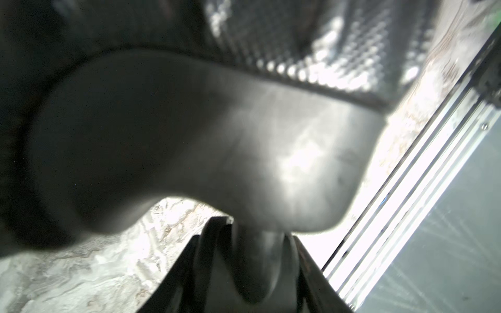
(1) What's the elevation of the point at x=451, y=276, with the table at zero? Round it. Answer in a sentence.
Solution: It's 0.00 m up.
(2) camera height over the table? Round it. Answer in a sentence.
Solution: It's 0.25 m up.
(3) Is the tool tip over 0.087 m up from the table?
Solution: yes
